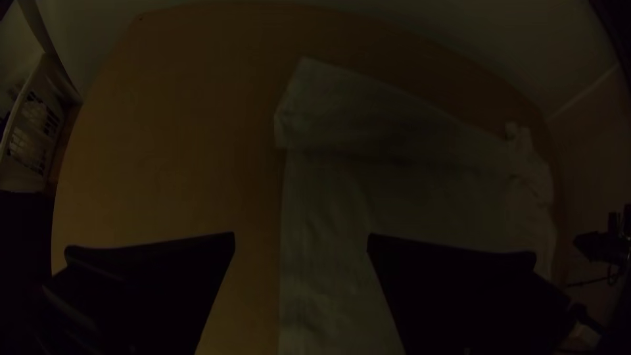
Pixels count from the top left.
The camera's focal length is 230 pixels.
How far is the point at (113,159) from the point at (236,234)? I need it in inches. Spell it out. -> seven inches
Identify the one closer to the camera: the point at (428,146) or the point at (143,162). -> the point at (143,162)
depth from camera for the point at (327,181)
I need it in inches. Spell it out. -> eight inches
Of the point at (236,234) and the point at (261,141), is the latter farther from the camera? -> yes
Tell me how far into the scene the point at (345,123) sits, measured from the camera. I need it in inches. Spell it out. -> nine inches
